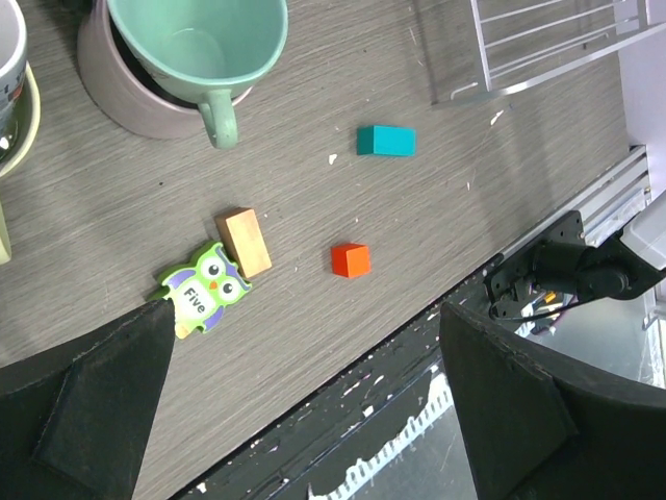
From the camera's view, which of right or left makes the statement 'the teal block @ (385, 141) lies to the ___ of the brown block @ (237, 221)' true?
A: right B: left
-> A
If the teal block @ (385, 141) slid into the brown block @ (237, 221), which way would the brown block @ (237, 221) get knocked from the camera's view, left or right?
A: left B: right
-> A
